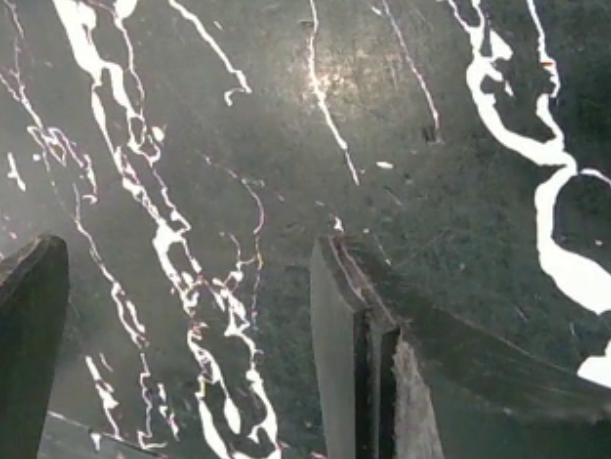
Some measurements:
(1) Measure how far the point at (481, 403) and the point at (547, 325) are from each other. Report lengths in centimetres. Return JSON.
Solution: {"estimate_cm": 13.0}
(2) Distance from camera: which is greater, the point at (408, 131) or the point at (481, 403)? Return JSON.
Solution: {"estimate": "point at (408, 131)"}
(3) How far off is the point at (547, 325) from whoever took this picture (centimetres)? Return JSON.
Solution: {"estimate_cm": 19.0}
(4) How much farther away does the point at (149, 153) sit than the point at (412, 237) (centimetres)? Return JSON.
Solution: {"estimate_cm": 4.3}
(5) Quick one: depth of the point at (6, 346) (centimetres)? Return JSON.
Solution: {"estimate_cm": 10.0}
(6) Give me the depth of the point at (352, 178). Report lengths in centimetres. Return JSON.
Solution: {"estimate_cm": 20.2}
(7) How far from the point at (352, 178) is the point at (408, 131) (centimetres)? Return JSON.
Solution: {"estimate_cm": 2.3}
